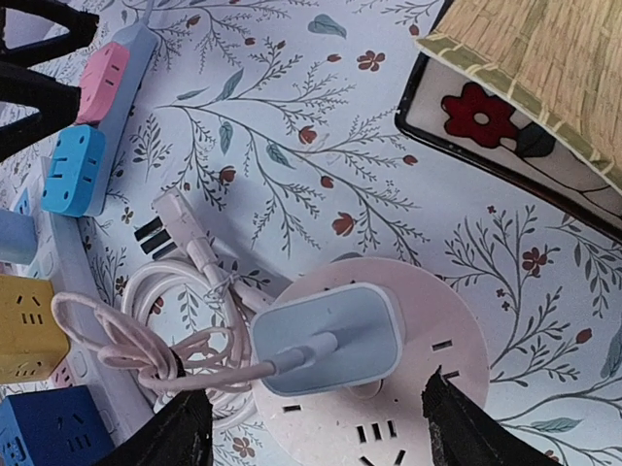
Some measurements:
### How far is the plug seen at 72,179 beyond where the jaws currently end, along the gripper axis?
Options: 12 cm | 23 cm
12 cm

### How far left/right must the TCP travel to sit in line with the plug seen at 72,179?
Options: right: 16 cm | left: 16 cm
left: 16 cm

